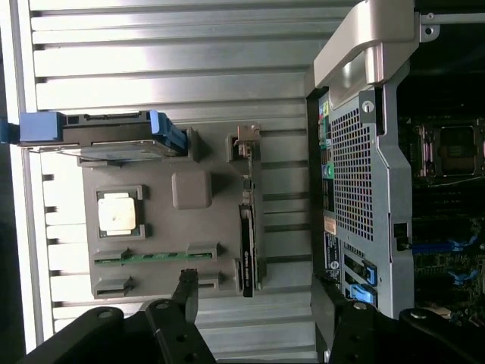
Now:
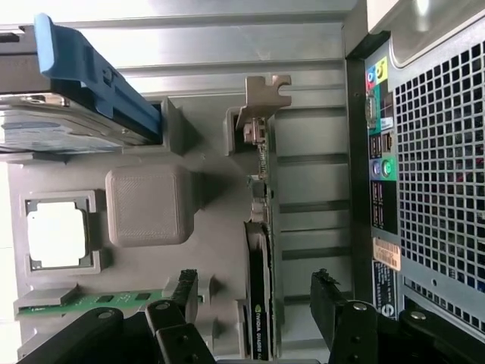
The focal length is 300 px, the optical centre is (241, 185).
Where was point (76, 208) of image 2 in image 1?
[129, 196]
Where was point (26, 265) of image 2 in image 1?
[97, 233]
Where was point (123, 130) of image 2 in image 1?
[169, 150]
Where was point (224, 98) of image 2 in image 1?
[226, 123]
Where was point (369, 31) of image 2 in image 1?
[315, 86]
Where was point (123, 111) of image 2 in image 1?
[173, 141]
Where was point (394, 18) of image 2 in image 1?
[330, 79]
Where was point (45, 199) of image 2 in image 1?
[109, 191]
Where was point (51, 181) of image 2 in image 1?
[112, 179]
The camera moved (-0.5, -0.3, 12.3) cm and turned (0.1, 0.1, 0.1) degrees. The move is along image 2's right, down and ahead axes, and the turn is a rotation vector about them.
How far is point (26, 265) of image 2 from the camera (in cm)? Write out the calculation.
Match in image 1: (97, 233)
Lens distortion: small
Corrected for the turn = (97, 233) rotated by (-0.1, -0.1, -0.1) degrees = (96, 234)
Shift in x = 96 - 26 = 70 px
Pixels from centre = 96 - 241 = -145 px
Depth = (focal length * move right - pixels from centre * move ahead) / shift = (300 * (-0.5) - (-145) * 12.3) / 70 = (-150 - (-1783.5)) / 70 = 1633.5 / 70 = 23.3 cm
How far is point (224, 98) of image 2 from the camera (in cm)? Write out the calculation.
Match in image 1: (226, 123)
Lens distortion: small
Corrected for the turn = (226, 123) rotated by (-0.1, -0.1, -0.1) degrees = (225, 124)
Shift in y = 124 - 98 = 26 px
Pixels from centre = 124 - 185 = -61 px
Depth = (focal length * move down - pixels from centre * move ahead) / shift = (300 * (-0.3) - (-61) * 12.3) / 26 = (-90 - (-750.3)) / 26 = 660.3 / 26 = 25.4 cm
